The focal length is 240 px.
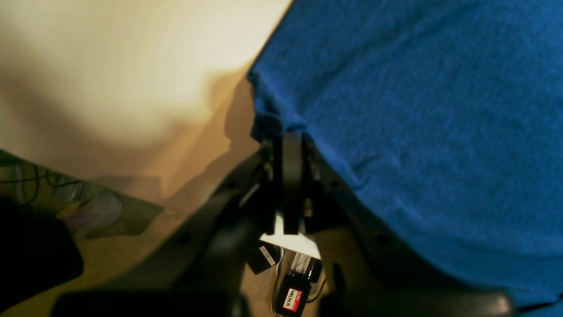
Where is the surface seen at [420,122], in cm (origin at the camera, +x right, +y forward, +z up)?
(8.9, 15.8, 2.5)

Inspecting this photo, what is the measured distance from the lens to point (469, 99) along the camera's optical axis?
164mm

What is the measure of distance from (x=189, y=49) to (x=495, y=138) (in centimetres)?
21.5

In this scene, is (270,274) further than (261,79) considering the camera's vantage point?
Yes

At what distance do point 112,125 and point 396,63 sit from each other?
180mm

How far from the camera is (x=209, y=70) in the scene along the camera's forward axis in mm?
142

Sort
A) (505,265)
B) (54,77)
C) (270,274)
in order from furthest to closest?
(270,274) > (505,265) > (54,77)

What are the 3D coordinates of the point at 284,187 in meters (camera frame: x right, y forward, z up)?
(-0.001, 0.101, -0.011)

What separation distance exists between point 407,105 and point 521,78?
0.289 feet

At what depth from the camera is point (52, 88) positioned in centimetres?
13.6

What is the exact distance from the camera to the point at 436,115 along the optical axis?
162 mm

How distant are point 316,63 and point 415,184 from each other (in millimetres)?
100

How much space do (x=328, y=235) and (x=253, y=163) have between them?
0.04 meters

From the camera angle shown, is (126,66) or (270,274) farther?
(270,274)

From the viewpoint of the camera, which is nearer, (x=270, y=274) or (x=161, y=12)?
(x=161, y=12)

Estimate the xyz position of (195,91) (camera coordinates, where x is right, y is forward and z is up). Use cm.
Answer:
(-5.4, 14.2, 4.1)

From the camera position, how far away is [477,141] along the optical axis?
0.549 ft

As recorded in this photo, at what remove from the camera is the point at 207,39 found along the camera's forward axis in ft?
0.46

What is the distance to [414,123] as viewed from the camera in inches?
6.13

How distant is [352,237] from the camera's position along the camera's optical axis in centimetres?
6.6

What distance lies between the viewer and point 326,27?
0.479 ft

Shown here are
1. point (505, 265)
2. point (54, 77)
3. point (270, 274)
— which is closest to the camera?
point (54, 77)

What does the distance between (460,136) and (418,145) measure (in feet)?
0.12
